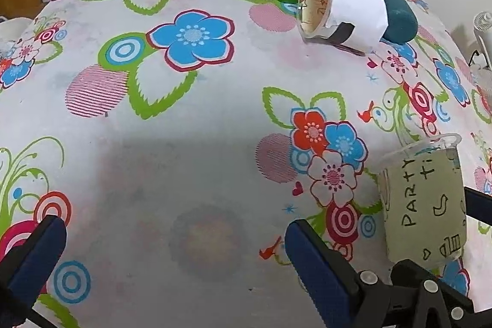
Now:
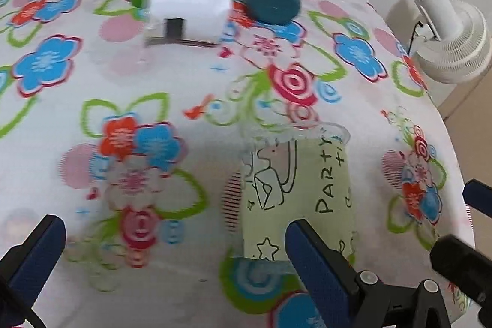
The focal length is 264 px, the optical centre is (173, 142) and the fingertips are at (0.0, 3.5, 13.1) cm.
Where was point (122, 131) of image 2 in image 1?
[313, 126]
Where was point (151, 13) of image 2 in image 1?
[330, 13]
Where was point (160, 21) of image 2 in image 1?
[336, 23]
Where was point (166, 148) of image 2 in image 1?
[353, 147]
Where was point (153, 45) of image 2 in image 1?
[312, 43]
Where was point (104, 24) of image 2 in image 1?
[252, 10]
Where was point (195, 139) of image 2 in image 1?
[371, 142]
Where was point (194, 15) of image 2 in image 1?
[362, 24]
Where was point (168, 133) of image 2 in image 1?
[352, 133]
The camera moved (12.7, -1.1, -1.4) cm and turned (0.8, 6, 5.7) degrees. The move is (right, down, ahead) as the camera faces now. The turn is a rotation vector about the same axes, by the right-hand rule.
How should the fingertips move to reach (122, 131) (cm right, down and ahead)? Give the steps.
In image 1: (313, 126)
Lens distortion: too large to triangulate
Estimated depth ≈ 20.9 cm
Right of the camera = (x - centre x) * depth / focal length = (122 - 173) * 20.9 / 264 = -4.0 cm
Down from the camera = (y - centre y) * depth / focal length = (131 - 142) * 20.9 / 264 = -0.9 cm
Offset = (right, down, depth) - fingertips = (-4.0, -0.9, 20.9) - (0.0, 3.5, 13.1) = (-4.0, -4.4, 7.8) cm
Is that point where the fingertips would close? no
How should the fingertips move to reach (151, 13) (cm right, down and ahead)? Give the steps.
In image 1: (330, 13)
Lens distortion: too large to triangulate
Estimated depth ≈ 21.1 cm
Right of the camera ≈ -1.9 cm
Down from the camera ≈ -11.2 cm
Offset = (right, down, depth) - fingertips = (-1.9, -11.2, 21.1) - (0.0, 3.5, 13.1) = (-1.9, -14.7, 8.0) cm
Is that point where the fingertips would close? no
